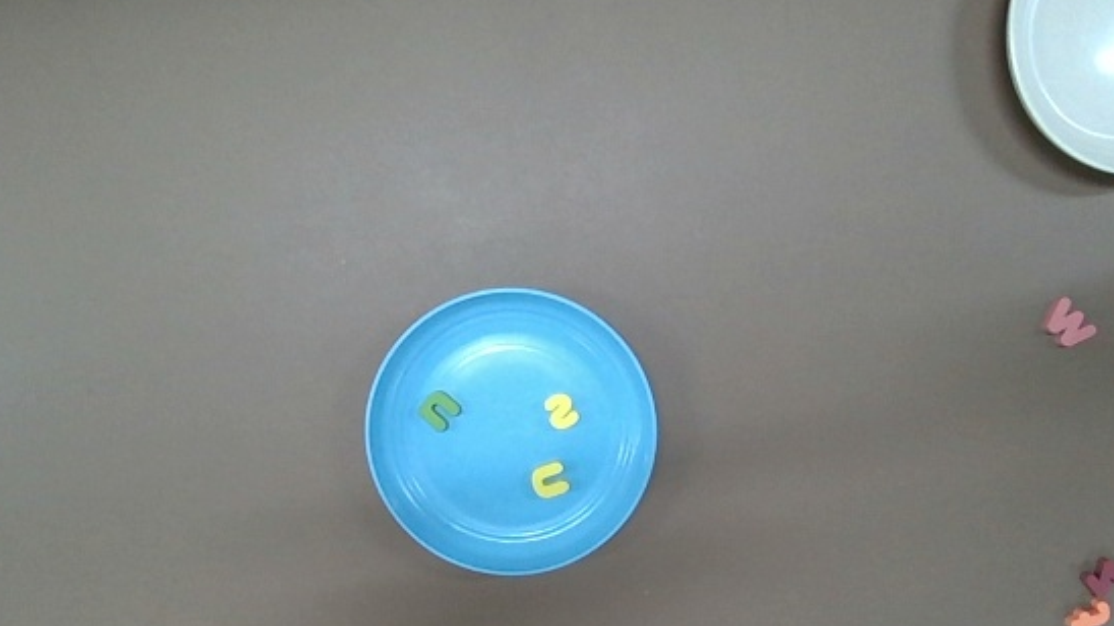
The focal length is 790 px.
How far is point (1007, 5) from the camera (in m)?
0.526
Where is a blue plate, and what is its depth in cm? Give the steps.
Location: (513, 405)
Edges: (366, 431), (655, 431)
Span in pixels = 655 - 366 = 289 px
Physical span ~ 19.6 cm
Depth = focal length * physical span / span in pixels = 790 * 19.6 / 289 = 53.6 cm
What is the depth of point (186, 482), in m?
0.561
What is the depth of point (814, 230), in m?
0.543
